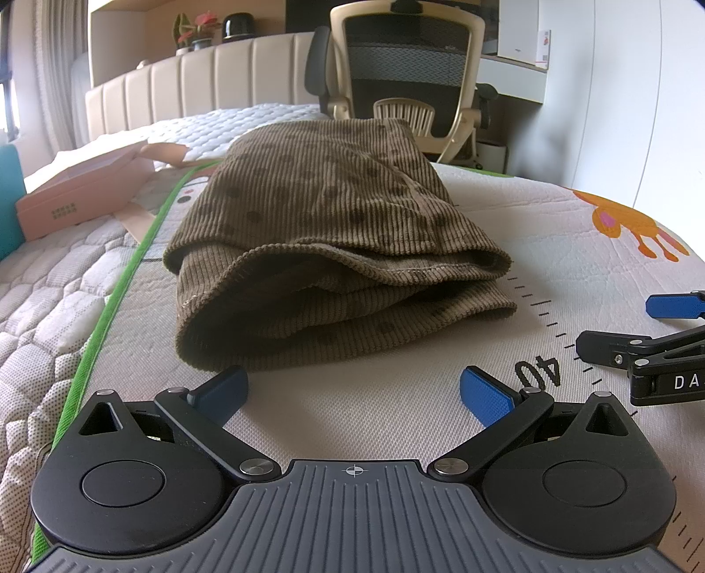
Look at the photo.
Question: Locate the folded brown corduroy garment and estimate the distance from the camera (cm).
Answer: 326,247, 16 centimetres

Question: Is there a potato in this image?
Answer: No.

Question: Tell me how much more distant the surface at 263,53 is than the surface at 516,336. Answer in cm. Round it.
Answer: 86 centimetres.

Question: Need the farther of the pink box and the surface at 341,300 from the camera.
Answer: The pink box.

